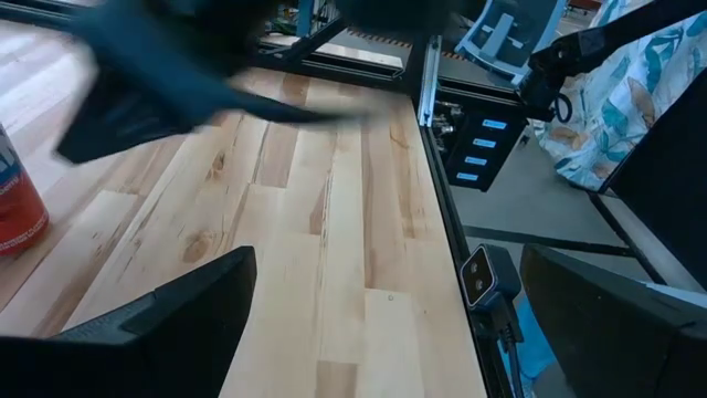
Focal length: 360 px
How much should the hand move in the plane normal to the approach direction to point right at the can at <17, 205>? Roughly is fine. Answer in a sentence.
To center the can at <17, 205> on the tool axis, the gripper moves 27cm to the left and 4cm down.
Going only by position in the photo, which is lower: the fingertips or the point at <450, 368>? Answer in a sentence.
In the photo, the point at <450, 368> appears lower than the fingertips.
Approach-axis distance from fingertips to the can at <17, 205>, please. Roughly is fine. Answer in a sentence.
The approach-axis offset between the TCP and the can at <17, 205> is 16cm.
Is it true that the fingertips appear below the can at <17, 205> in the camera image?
Yes.
